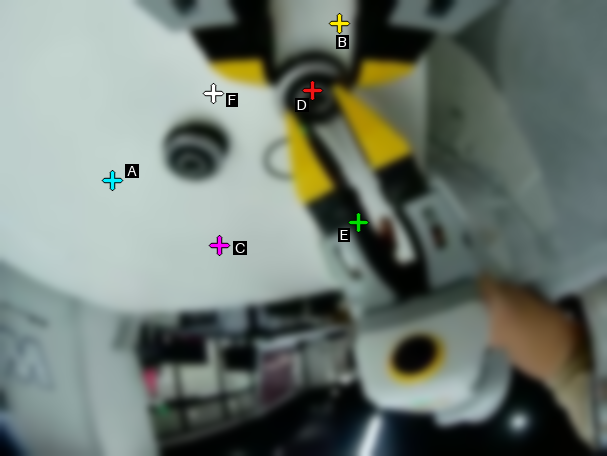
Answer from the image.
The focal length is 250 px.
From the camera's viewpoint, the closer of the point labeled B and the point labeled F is the point labeled B.
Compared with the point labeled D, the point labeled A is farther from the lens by 6.0 cm.
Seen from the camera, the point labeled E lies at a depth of 12.7 cm.
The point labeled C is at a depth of 30.5 cm.
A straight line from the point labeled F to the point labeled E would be 11.2 cm long.
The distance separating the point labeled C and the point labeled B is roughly 27.8 cm.
